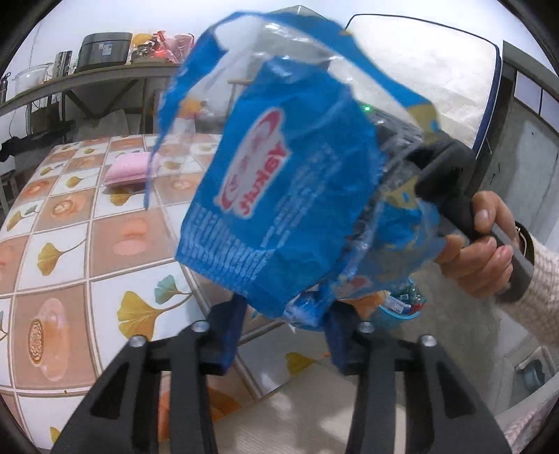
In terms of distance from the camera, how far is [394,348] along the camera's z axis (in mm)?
63

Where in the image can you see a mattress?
[436,70]

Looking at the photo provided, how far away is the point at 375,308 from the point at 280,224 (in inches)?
7.56

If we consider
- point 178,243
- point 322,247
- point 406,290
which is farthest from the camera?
point 406,290

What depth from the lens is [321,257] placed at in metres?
0.082

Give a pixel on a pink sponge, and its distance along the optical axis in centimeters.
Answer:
(130, 169), 24.3 centimeters

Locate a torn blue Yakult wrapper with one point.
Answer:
[287,195]

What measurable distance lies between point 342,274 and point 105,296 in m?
0.180

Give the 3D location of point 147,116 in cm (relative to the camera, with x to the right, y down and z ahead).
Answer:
(-103.4, -92.5, 126.2)

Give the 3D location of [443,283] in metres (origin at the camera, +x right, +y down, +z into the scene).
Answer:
(1.069, 0.317, 1.069)

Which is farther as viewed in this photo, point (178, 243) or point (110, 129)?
point (110, 129)

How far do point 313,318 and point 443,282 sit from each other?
1459mm

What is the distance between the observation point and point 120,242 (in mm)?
179

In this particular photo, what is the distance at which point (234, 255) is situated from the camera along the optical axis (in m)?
0.091

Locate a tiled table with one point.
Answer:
(70, 244)

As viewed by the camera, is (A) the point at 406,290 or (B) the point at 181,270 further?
(A) the point at 406,290

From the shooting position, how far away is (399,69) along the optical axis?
1063 millimetres

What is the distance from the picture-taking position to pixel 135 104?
116.9cm

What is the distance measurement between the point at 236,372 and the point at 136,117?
63.61 inches

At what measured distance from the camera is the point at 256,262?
89 mm

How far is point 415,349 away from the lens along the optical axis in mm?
64
